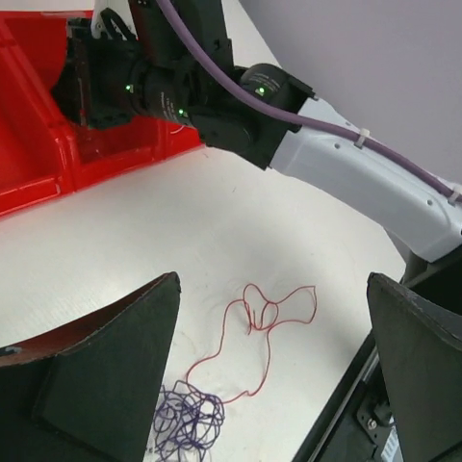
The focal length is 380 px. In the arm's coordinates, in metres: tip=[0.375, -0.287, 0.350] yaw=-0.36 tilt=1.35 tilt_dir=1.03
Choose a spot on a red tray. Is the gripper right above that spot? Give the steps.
Red tray: pixel (29, 158)
Going straight down, the gripper lands at: (72, 352)
Offset right in the image ≈ -0.085 m
Offset up in the image ≈ 0.198 m
Image right, in the arm's axes = (cos(yaw), sin(yaw)) = (cos(-0.36), sin(-0.36)) = (0.936, -0.352)
Image up, in the arm's axes = (-sin(yaw), cos(yaw)) = (0.352, 0.936)
Move = offset right · image right + offset up · image up = -0.085 · (0.936, -0.352) + 0.198 · (0.352, 0.936) = (-0.010, 0.215) m
Goal = tip + move = (0.375, -0.287) + (-0.010, 0.215) = (0.365, -0.072) m
Distance to move = √((-0.010)² + 0.215²) = 0.215 m
Lined up (within 0.02 m)? 0.215 ≥ 0.02, so no
